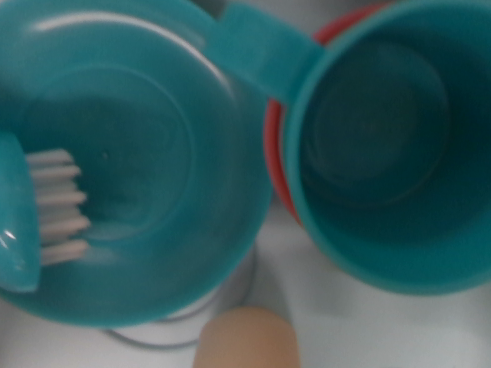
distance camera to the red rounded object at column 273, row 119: 13.2cm.
